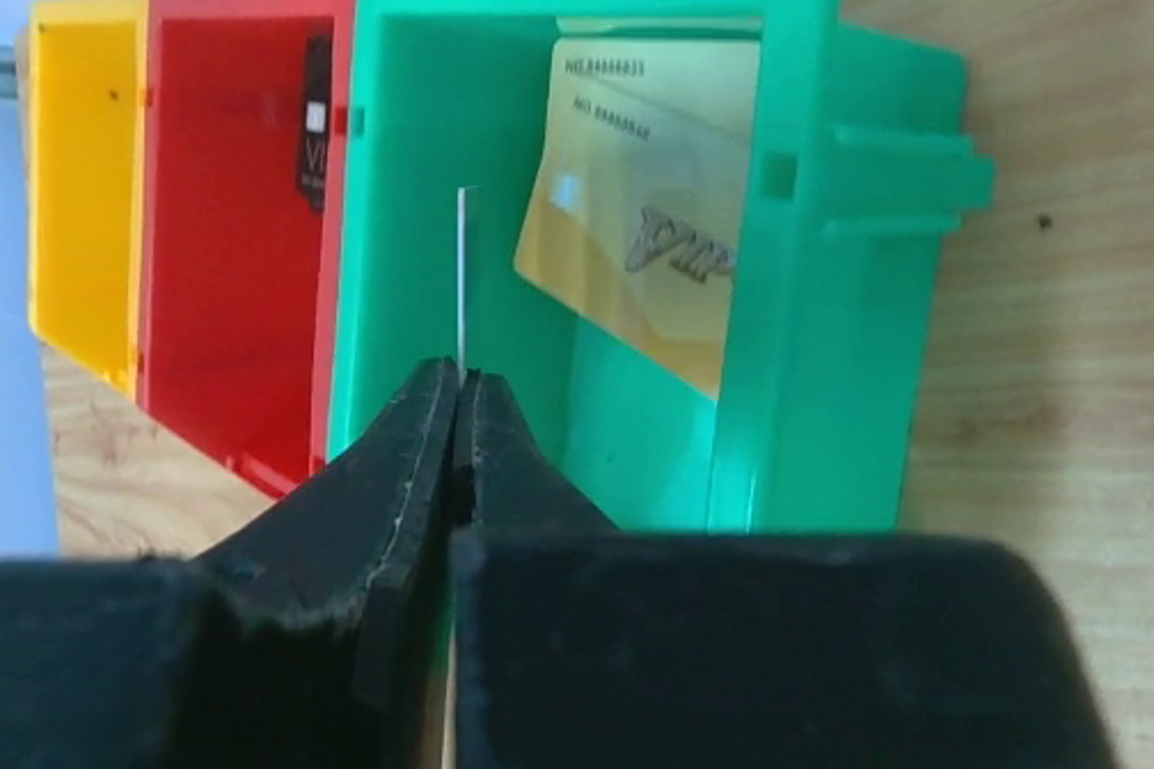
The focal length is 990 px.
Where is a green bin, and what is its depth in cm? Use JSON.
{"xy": [784, 456], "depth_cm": 16.4}
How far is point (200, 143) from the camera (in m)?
0.33
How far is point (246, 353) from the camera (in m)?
0.35
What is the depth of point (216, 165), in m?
0.33
